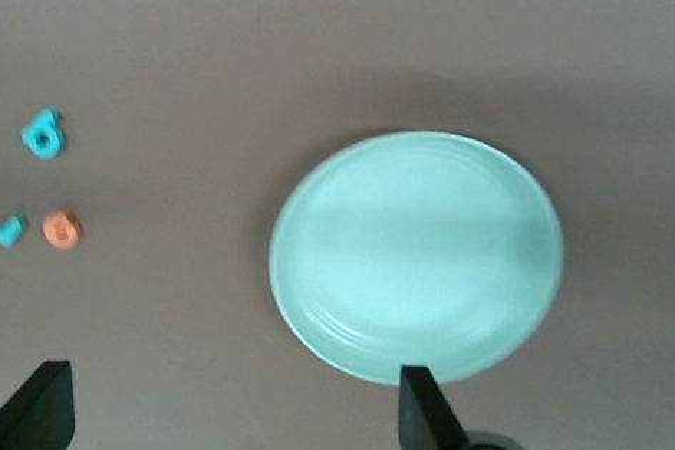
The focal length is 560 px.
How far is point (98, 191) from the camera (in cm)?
41.4
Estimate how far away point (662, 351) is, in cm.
42.1
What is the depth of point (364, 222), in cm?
39.9
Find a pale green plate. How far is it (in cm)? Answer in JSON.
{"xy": [415, 255], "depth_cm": 40.5}
